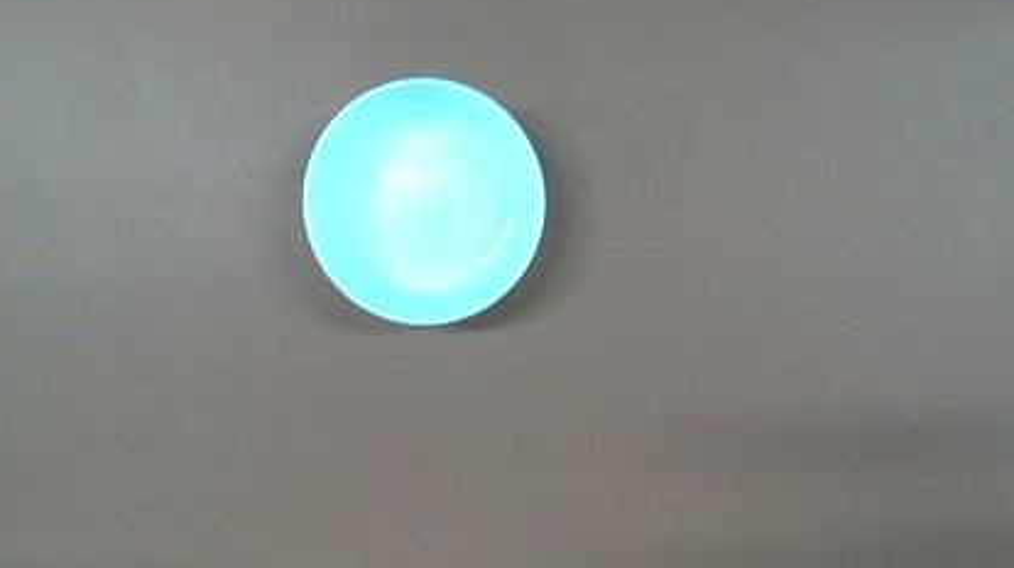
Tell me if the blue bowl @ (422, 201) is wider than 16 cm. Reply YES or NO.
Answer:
NO.
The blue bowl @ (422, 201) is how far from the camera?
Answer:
Somewhere near 50.4 cm.
